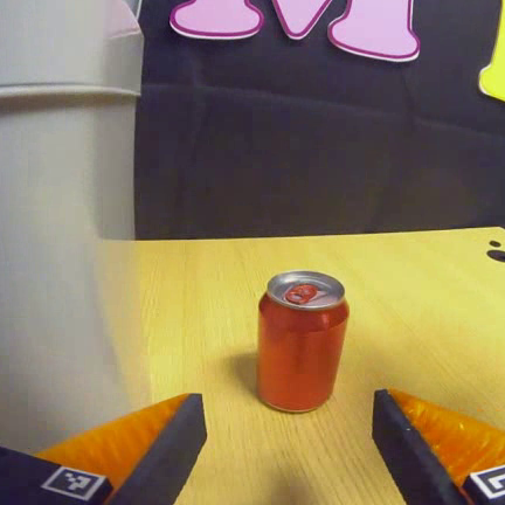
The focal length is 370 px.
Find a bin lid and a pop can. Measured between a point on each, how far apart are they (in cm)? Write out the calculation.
Bin lid: at (22, 14), depth: about 6.8 cm
Pop can: at (303, 304), depth: about 24.5 cm
Gap across the image: about 15.3 cm
Depth gap = 24.5 - 6.8 = 17.7 cm
Distance = sqrt(gap across the image^2 + depth gap^2) = sqrt(15.3^2 + 17.7^2) = 23.4 cm
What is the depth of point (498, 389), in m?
0.297
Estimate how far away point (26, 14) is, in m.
0.069
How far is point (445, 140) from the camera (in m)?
0.600
